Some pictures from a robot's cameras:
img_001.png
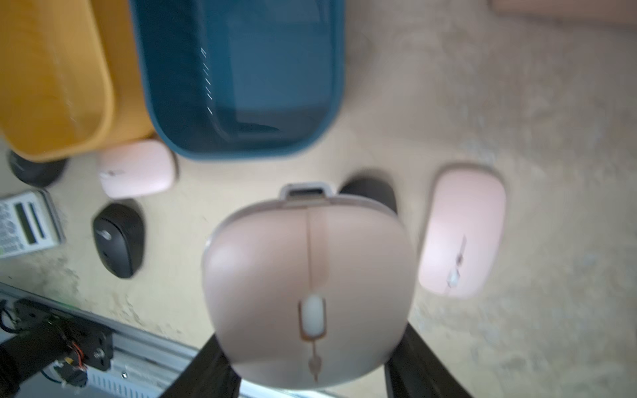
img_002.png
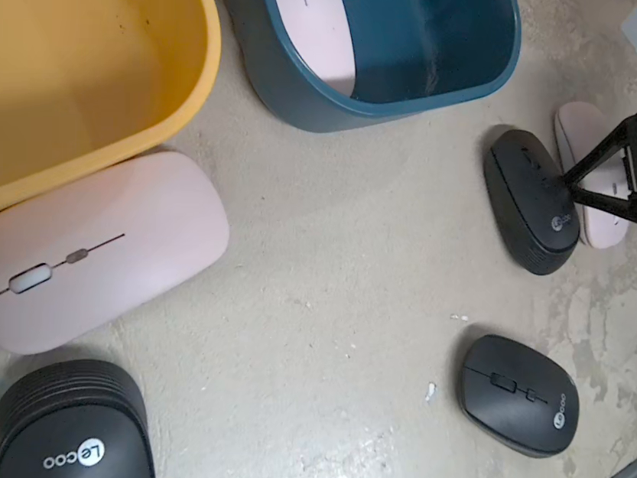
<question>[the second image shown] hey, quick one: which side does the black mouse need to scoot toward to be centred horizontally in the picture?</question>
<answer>left</answer>
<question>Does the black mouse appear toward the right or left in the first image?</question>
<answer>left</answer>
